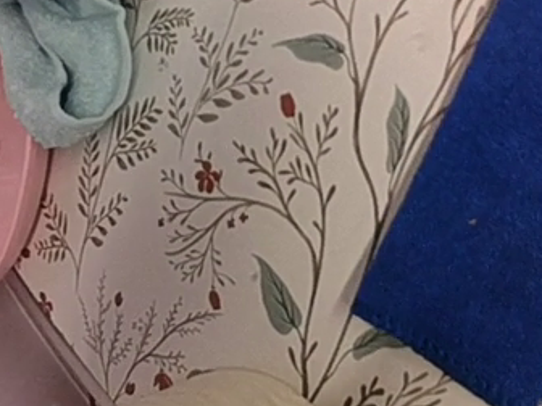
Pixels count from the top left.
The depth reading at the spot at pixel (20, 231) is 277 mm.
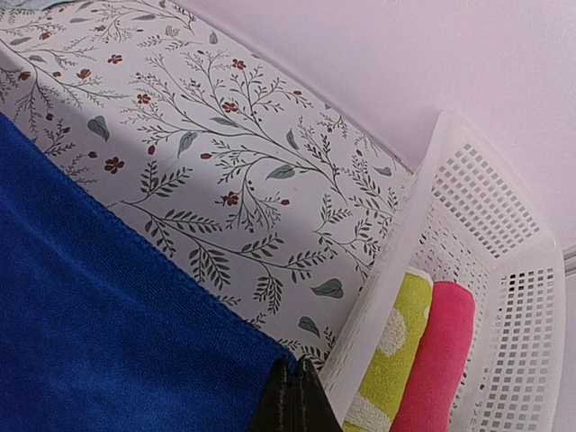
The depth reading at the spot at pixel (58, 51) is 246 mm.
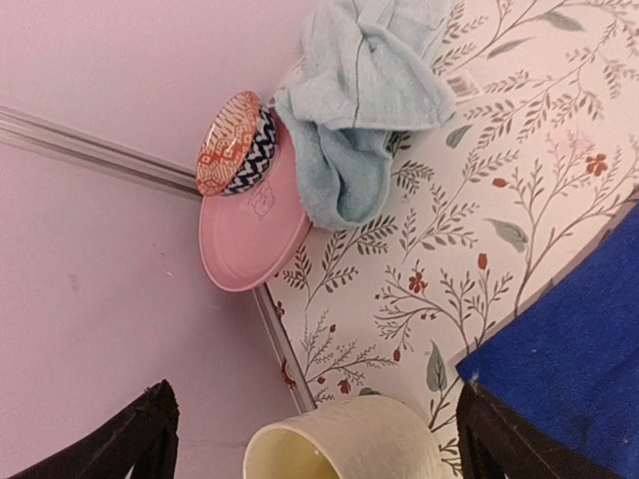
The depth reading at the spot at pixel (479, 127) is 207 mm.
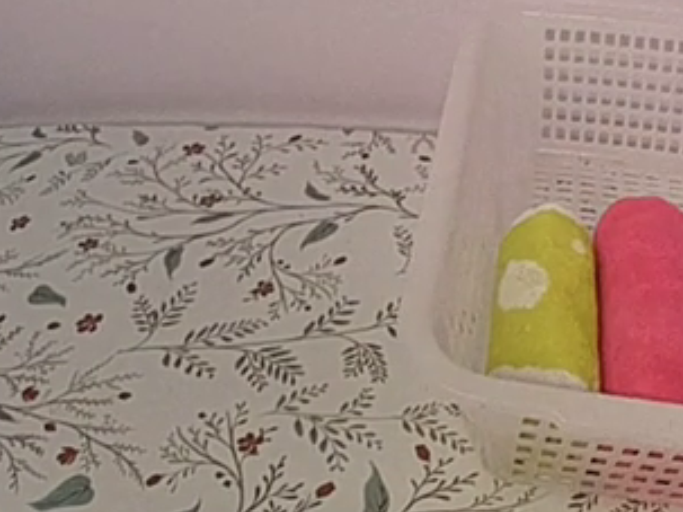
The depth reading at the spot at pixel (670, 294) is 334 mm.
